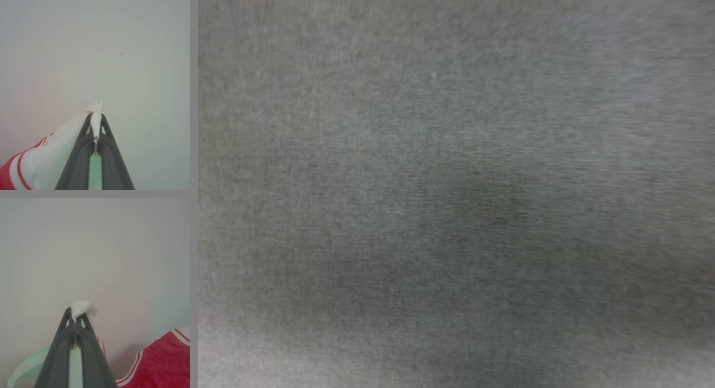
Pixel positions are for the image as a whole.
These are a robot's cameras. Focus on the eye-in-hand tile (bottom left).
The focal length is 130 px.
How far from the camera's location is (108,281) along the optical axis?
9.33 inches

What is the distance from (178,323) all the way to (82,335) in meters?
0.373

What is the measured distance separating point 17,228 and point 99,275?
13.8cm

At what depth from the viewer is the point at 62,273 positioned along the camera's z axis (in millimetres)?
200

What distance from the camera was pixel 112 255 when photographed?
0.735 ft

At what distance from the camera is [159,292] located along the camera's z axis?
0.296 m

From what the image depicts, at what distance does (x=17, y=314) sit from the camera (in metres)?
0.191

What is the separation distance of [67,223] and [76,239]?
0.025 metres

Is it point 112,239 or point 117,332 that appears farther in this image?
point 117,332

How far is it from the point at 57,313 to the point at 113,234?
0.159 metres

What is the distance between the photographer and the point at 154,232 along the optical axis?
24.3 centimetres

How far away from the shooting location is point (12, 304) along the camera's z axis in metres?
0.183

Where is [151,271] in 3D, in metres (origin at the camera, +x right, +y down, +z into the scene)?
(0.108, -0.042, 0.268)

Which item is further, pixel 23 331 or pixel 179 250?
pixel 179 250

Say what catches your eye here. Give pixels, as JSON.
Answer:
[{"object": "garment", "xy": [167, 361]}]

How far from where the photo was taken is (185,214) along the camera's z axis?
1.021 feet

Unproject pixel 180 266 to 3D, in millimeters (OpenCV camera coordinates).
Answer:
(178, -55, 295)
